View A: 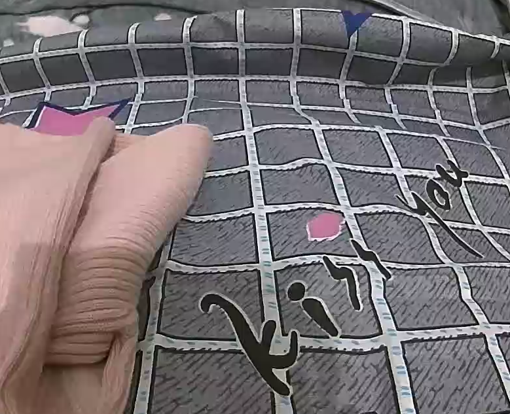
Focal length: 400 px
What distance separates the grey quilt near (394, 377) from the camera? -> Approx. 11.1 cm.
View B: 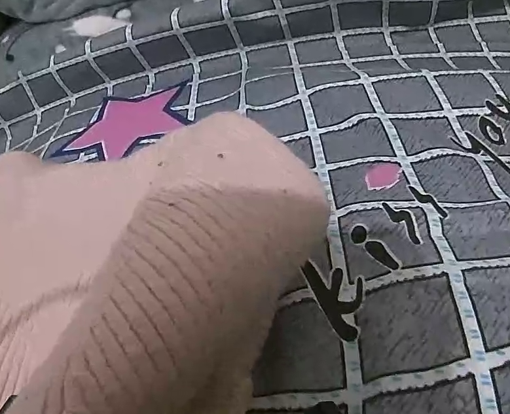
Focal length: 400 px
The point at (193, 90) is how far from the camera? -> Approx. 32.1 cm.
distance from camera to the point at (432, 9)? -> Approx. 28.7 cm.
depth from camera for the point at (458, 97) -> Approx. 22.3 cm.
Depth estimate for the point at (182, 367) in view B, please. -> Approx. 7.3 cm.
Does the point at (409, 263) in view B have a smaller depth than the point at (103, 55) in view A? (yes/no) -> Yes.
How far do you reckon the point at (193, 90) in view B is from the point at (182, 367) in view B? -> Approx. 28.1 cm.
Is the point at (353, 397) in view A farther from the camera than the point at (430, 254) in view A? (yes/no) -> No.
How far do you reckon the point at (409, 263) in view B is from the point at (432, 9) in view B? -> Approx. 25.7 cm.
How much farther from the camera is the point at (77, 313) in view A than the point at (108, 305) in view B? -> 3.8 cm.
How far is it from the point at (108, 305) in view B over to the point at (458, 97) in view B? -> Approx. 23.5 cm.
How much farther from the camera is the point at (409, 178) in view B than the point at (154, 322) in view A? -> 5.5 cm.
